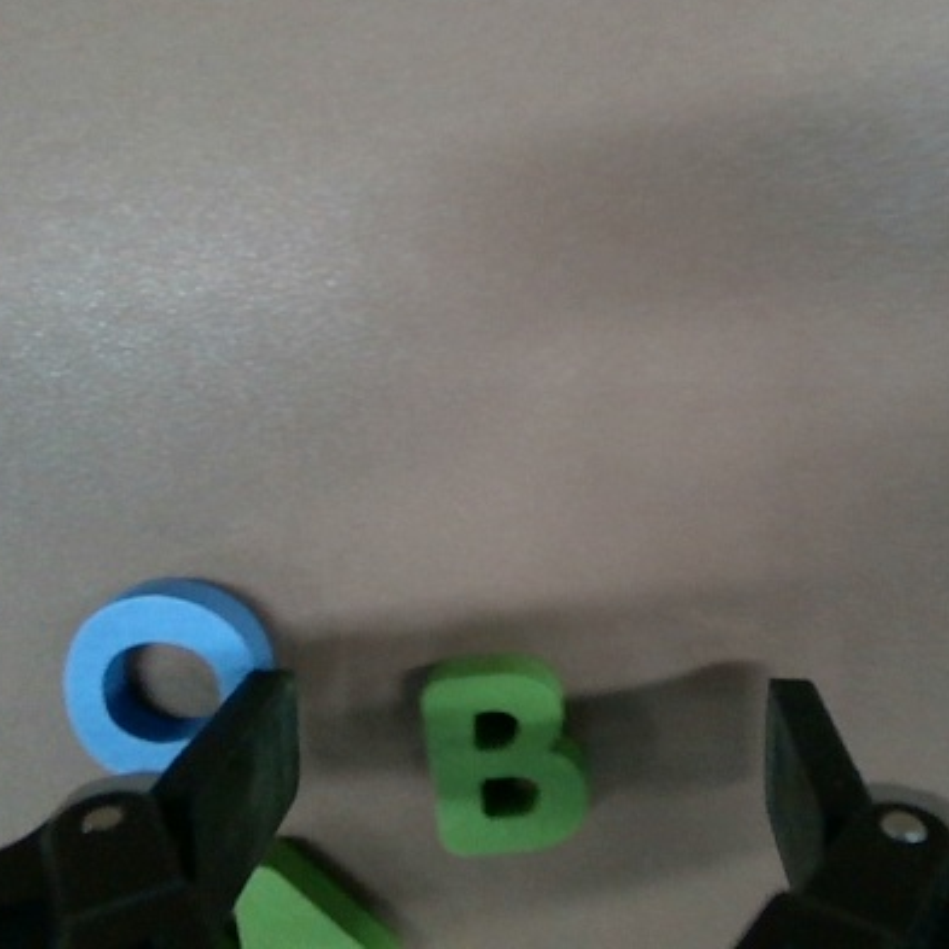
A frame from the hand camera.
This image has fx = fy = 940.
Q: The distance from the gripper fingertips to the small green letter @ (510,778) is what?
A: 8 millimeters
